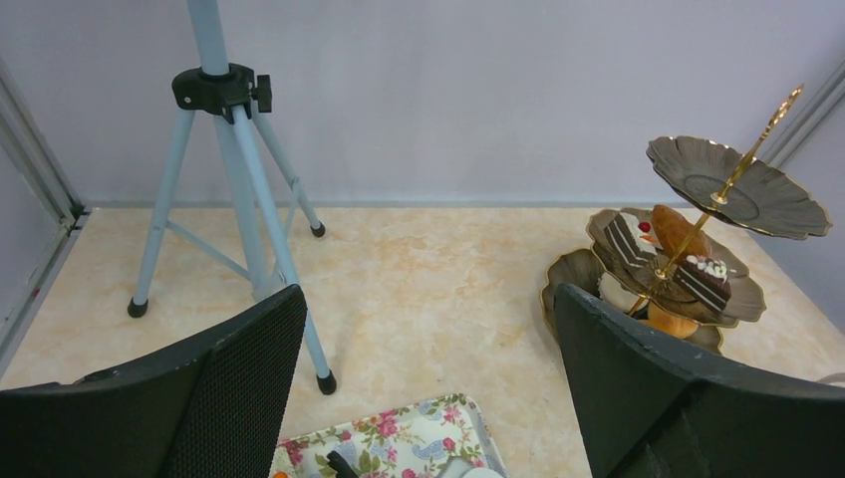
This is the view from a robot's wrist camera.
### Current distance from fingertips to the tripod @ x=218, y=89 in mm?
265

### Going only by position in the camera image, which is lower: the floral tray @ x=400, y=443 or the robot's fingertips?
the floral tray @ x=400, y=443

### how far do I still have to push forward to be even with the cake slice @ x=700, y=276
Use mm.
189

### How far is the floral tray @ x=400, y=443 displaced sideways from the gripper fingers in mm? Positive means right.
-31

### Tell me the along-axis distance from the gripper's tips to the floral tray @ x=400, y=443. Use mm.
45

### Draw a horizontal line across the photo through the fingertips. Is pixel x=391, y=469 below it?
yes

